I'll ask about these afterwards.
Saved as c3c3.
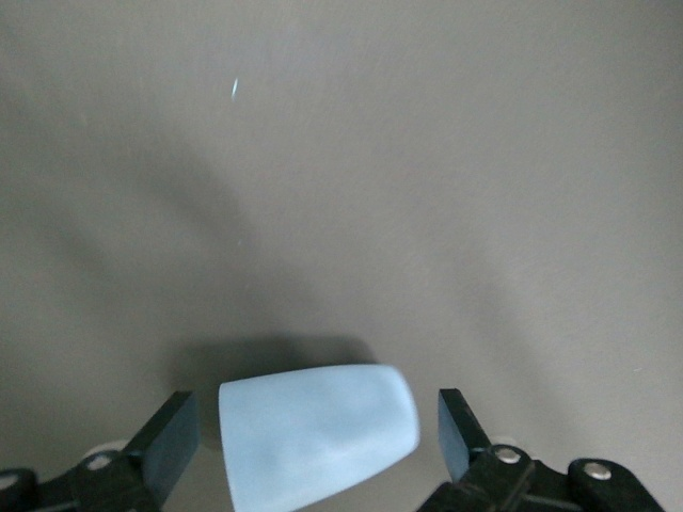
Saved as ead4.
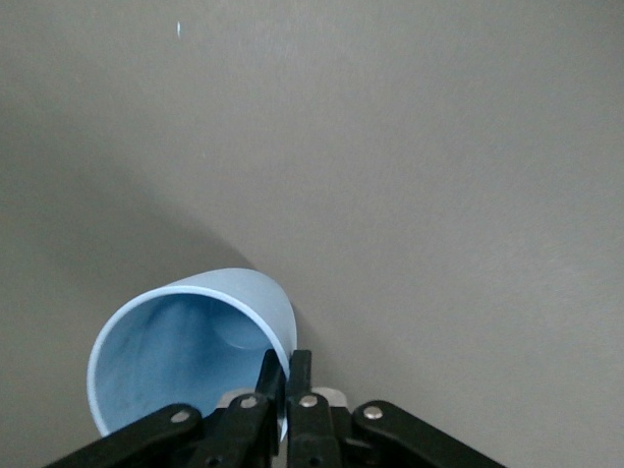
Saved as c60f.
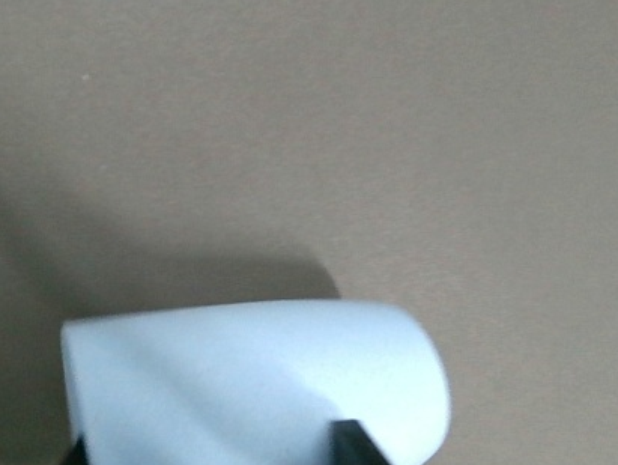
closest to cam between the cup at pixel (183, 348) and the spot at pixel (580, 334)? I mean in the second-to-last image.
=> The cup at pixel (183, 348)
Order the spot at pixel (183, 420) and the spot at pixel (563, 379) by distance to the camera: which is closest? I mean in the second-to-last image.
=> The spot at pixel (183, 420)
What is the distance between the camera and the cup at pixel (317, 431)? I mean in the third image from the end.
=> Around 20.4 centimetres
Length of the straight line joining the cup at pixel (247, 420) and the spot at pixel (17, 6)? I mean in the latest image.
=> Around 12.9 centimetres
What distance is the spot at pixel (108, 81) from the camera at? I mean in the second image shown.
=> Around 26.9 centimetres
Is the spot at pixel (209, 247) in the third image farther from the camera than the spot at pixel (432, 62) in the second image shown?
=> No
